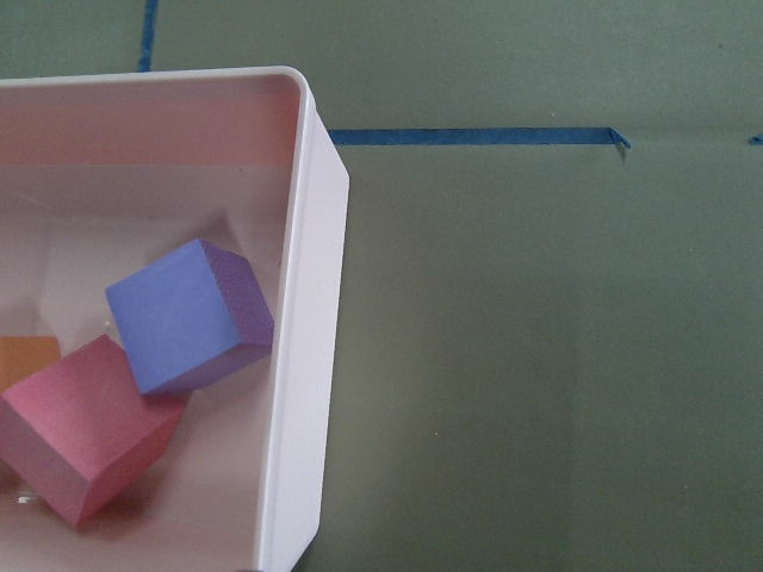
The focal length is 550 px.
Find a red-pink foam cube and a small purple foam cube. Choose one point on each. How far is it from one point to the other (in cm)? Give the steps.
Red-pink foam cube: pixel (80, 434), depth ≈ 27.5 cm
Small purple foam cube: pixel (192, 315), depth ≈ 28.4 cm
Gap across the image ≈ 7.9 cm
Depth gap = 28.4 - 27.5 = 0.9 cm
Distance = sqrt(gap across the image^2 + depth gap^2) = sqrt(7.9^2 + 0.9^2) = 8.0 cm
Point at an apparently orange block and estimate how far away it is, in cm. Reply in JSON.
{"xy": [25, 354], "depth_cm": 34.2}
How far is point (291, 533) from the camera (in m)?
0.264
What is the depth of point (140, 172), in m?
0.373
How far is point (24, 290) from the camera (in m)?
0.380
